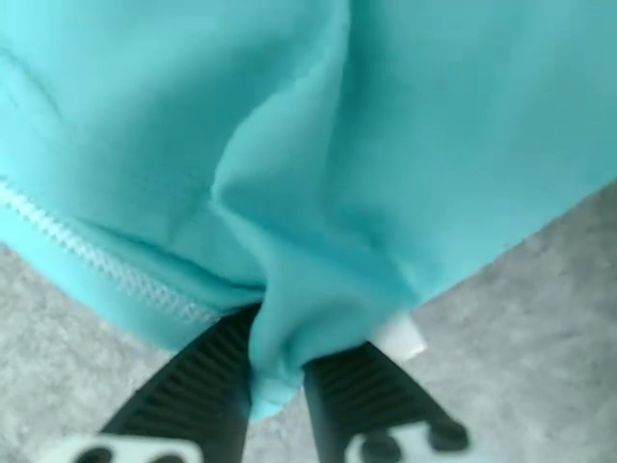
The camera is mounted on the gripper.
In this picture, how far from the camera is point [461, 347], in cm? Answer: Maybe 13.0 cm.
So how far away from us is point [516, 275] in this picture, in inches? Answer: It's about 4.8 in away.
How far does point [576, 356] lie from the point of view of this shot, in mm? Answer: Depth: 129 mm.
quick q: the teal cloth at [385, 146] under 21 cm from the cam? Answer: Yes.
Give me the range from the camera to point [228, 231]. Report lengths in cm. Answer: Close to 11.3 cm.
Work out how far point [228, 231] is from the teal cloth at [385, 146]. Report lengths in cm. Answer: Looks like 4.6 cm.
